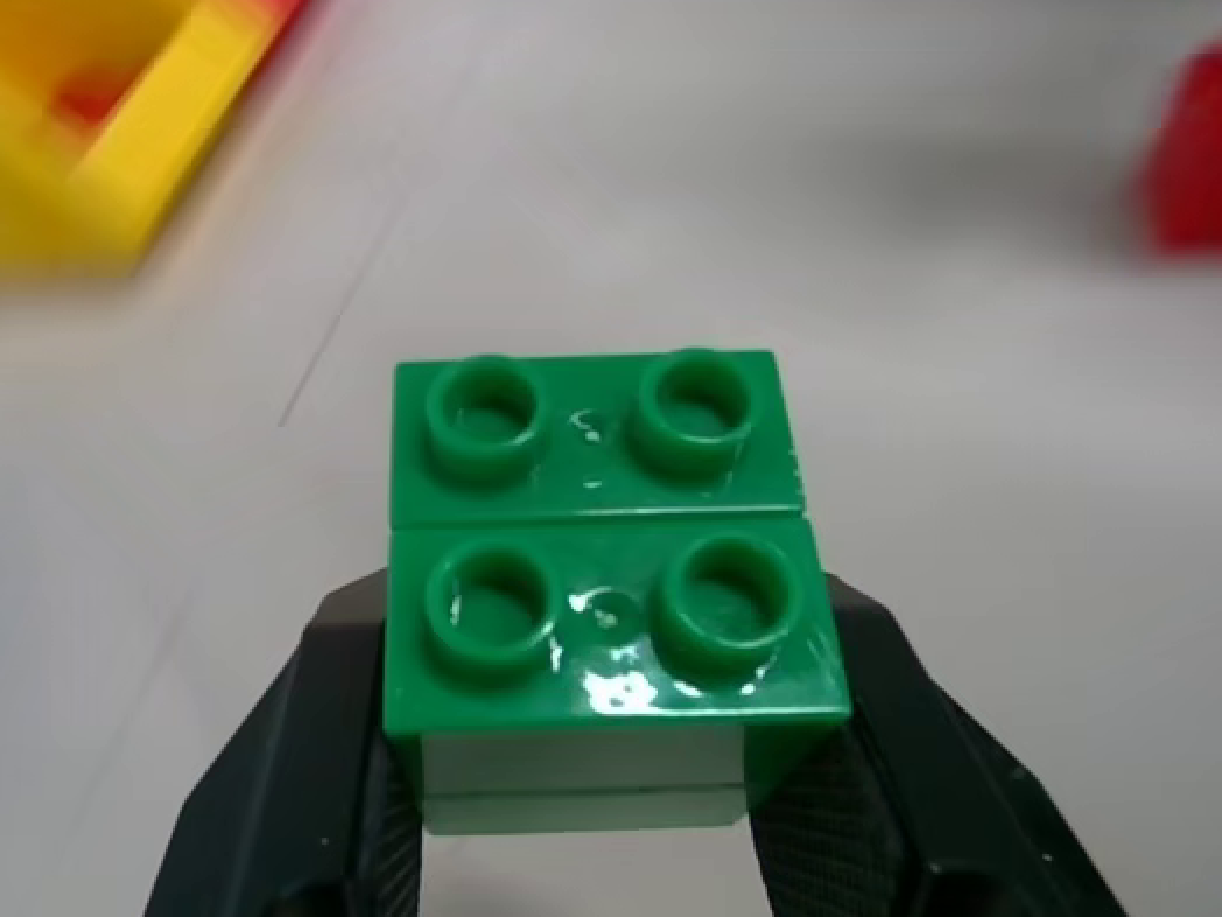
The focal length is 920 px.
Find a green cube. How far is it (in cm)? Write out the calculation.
Pixel: (612, 638)
Endpoints: (391, 597), (824, 583)
Span in the image = √((824 − 391)² + (597 − 583)²) = 433 px
Physical span ≈ 3.4 cm
Depth = focal length × physical span ÷ span in the image = 920 × 3.4 ÷ 433 = 7.2 cm
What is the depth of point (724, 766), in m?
0.075
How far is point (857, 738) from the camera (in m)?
0.066
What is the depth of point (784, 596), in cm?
6.7
